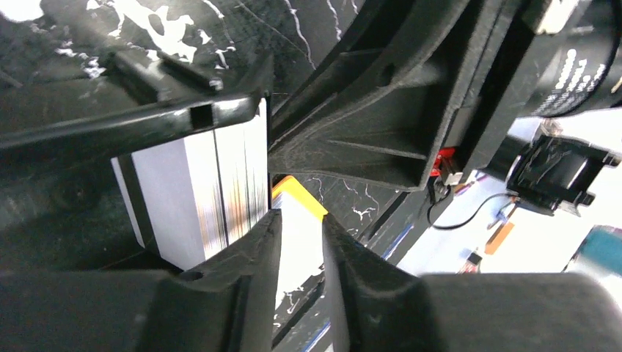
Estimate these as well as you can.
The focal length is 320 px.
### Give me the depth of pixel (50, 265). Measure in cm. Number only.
15.2

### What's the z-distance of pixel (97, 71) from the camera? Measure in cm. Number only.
13.2

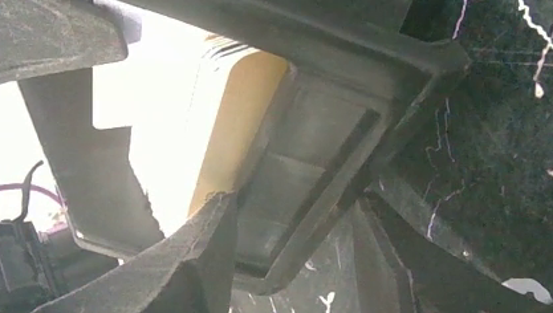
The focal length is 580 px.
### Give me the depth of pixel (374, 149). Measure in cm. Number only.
11.7

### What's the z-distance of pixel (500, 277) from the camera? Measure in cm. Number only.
13.9

